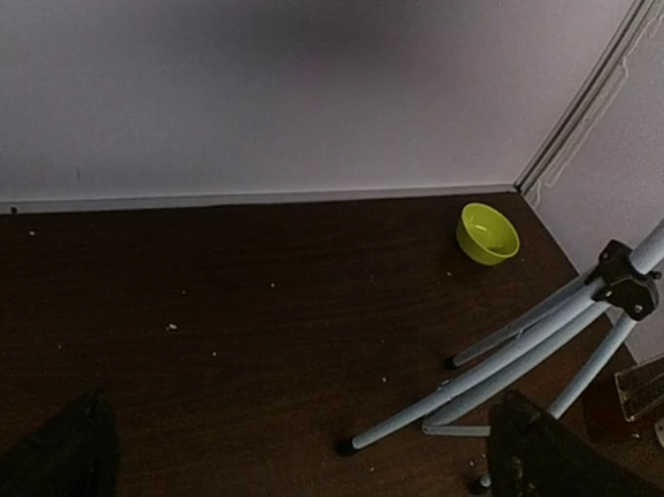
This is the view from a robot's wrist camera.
From the fingertips, how far forward (along the gripper axis) is the tripod located at (623, 284)?
Answer:
13.6 centimetres.
left or right of the gripper, the tripod located at (623, 284)?
Answer:
Right.
